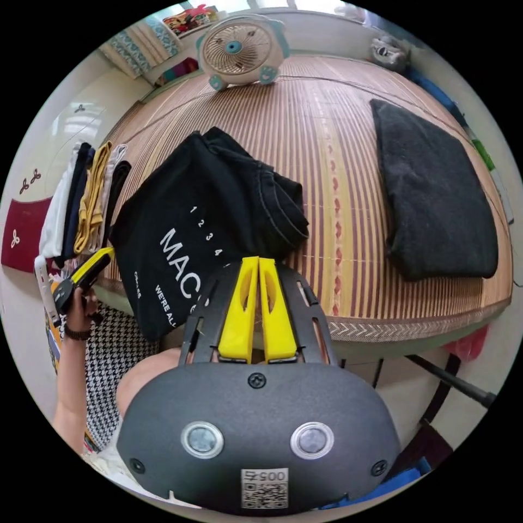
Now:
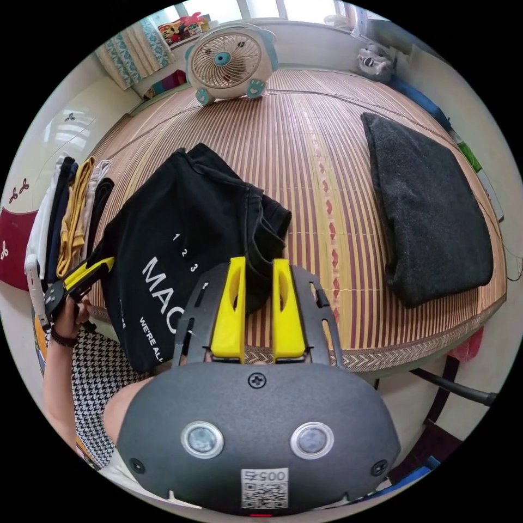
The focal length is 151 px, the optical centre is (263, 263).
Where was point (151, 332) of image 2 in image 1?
[165, 299]
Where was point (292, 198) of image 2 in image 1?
[301, 175]
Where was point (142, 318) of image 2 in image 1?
[158, 286]
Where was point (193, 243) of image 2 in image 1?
[209, 214]
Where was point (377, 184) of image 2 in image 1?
[381, 165]
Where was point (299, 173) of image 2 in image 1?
[308, 153]
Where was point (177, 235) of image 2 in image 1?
[195, 207]
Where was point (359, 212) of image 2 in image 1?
[363, 190]
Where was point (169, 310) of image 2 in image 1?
[184, 276]
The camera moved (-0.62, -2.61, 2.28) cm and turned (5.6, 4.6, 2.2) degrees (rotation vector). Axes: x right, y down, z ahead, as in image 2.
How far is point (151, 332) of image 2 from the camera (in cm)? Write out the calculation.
Same point in image 1: (165, 299)
Lens distortion: too large to triangulate
Depth: about 21.0 cm
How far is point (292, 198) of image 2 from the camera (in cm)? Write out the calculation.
Same point in image 1: (301, 175)
Lens distortion: too large to triangulate
Depth: about 22.6 cm
